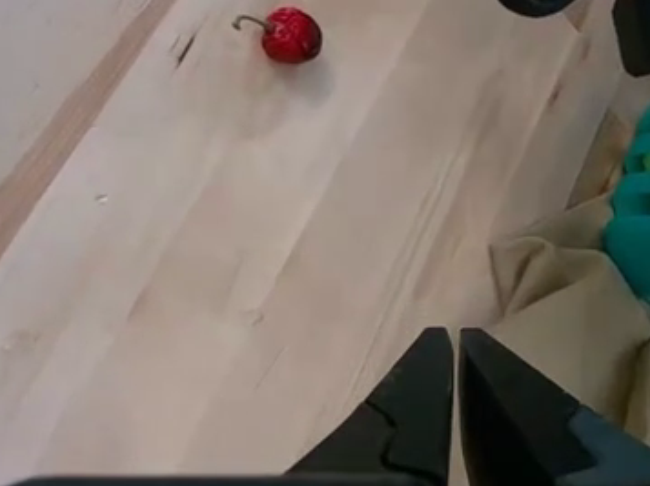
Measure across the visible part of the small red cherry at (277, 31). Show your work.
Actual size ~ 1.9 cm
Endpoints: (277, 10), (277, 60)
Apparent size = 60 - 10 = 50 px
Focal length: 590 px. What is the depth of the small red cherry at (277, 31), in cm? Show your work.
Depth = focal length * actual size / apparent size = 590 * 1.9 / 50 = 22.4 cm
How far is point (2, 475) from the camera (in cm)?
19.2
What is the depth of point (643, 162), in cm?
35.7
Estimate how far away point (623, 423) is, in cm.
34.0
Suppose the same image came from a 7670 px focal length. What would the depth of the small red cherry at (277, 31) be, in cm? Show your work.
Depth = focal length * actual size / apparent size = 7670 * 1.9 / 50 = 291.5 cm
